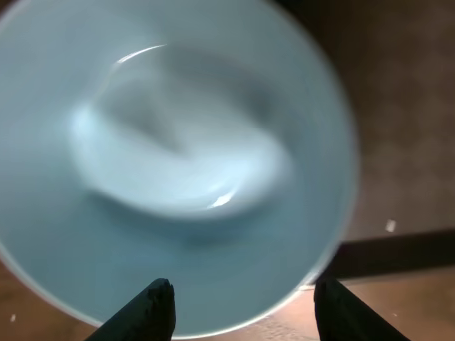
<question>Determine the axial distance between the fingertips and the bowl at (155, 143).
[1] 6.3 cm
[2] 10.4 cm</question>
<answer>1</answer>
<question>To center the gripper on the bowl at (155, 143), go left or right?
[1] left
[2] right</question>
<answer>1</answer>
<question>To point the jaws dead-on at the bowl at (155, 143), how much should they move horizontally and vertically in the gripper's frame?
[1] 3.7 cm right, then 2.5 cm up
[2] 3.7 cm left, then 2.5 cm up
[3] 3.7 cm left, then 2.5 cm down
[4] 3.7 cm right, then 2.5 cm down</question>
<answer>2</answer>
